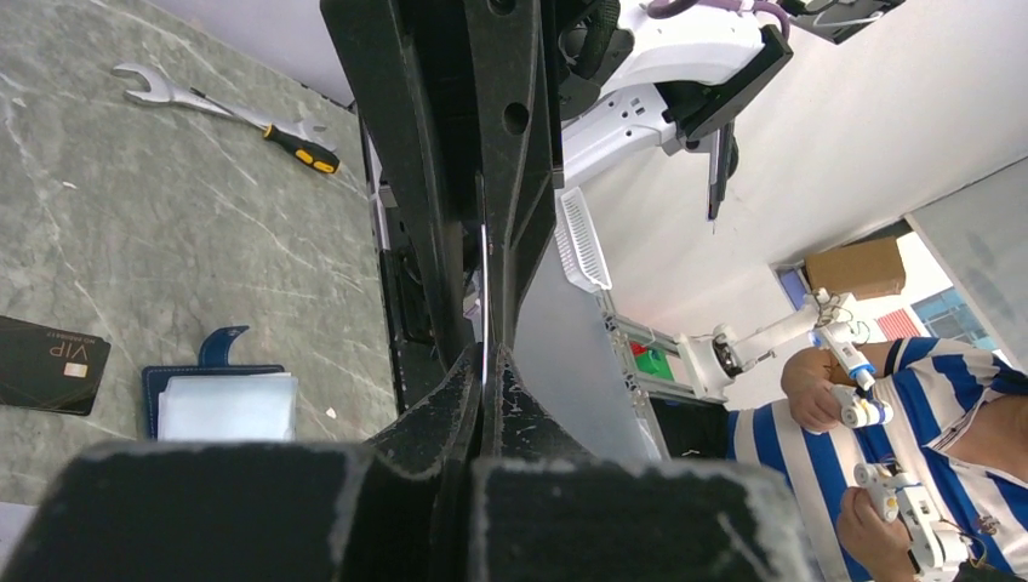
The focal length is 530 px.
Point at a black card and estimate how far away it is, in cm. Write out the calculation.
Pixel: (51, 358)
Endpoints: (39, 408), (56, 329)
Size in the image = √((56 − 39)² + (408 − 329)²) = 81 px
Real size ≈ 5.2 cm
Distance from the camera = focal length × real size ÷ size in the image = 530 × 5.2 ÷ 81 = 34.0 cm
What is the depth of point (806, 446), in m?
0.979
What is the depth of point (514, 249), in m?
0.181
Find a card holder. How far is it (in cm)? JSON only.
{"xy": [212, 366], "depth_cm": 39.5}
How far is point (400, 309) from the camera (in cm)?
58.7
